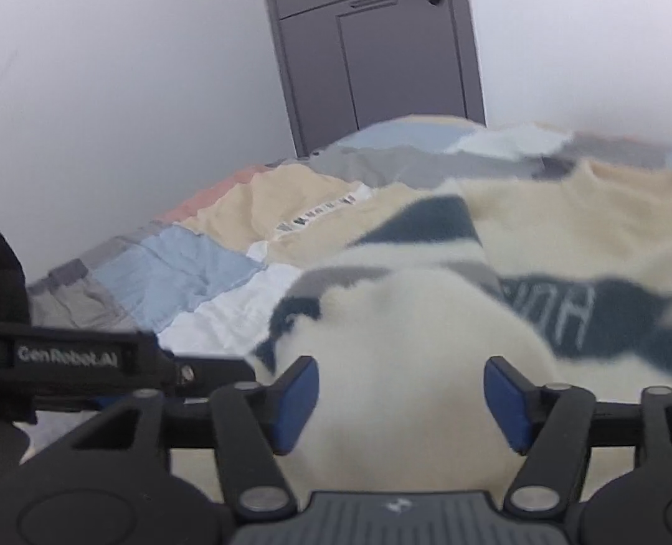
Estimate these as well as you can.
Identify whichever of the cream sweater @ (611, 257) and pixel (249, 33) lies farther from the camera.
Out of the cream sweater @ (611, 257) and pixel (249, 33), the one further from the camera is pixel (249, 33).
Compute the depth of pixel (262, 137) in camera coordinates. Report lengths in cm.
Relative to the camera, pixel (262, 137) sits at a depth of 189.1 cm.
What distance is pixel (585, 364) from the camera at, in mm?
From where the picture was taken, pixel (585, 364) is about 252 mm away.
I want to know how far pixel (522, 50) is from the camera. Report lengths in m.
The z-distance from the camera to pixel (522, 50) is 1.103 m.
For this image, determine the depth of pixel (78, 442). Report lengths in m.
Looking through the camera, pixel (78, 442) is about 0.074 m away.
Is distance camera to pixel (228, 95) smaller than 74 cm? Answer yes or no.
No
